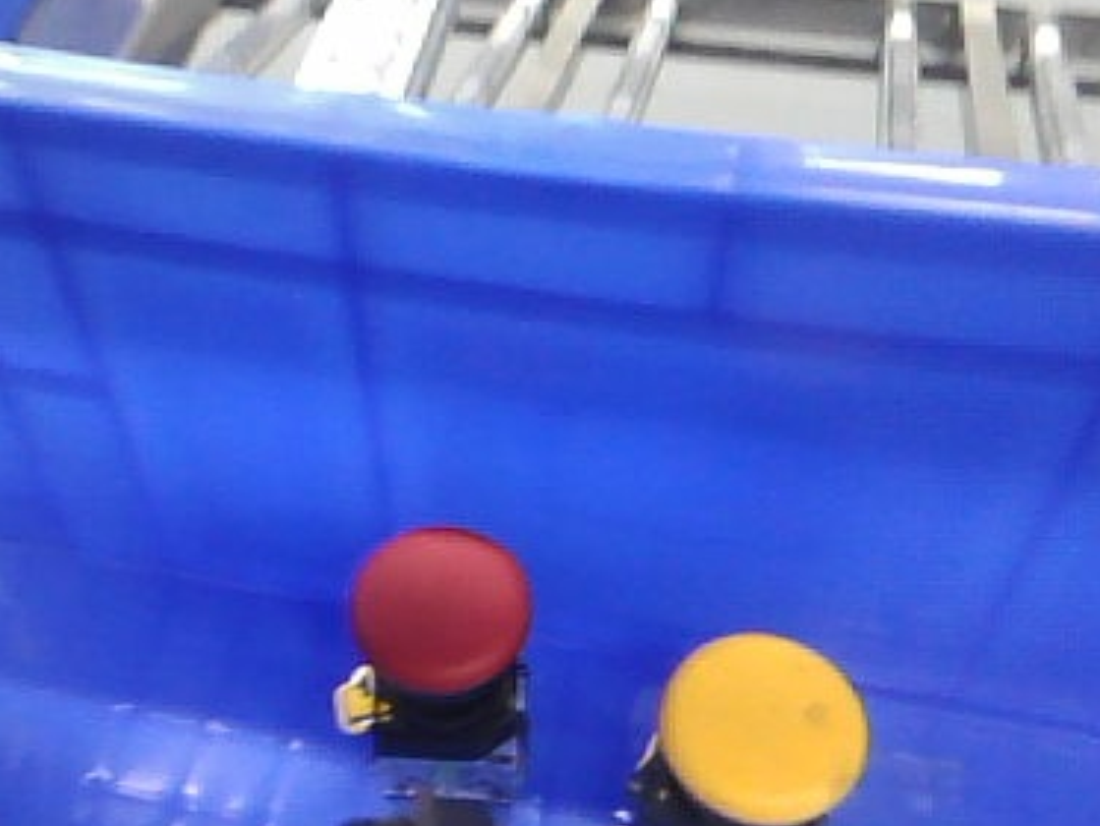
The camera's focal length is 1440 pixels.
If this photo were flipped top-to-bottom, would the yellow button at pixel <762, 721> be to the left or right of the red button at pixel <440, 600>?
right

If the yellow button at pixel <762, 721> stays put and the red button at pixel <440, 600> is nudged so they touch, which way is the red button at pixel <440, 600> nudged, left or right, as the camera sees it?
right

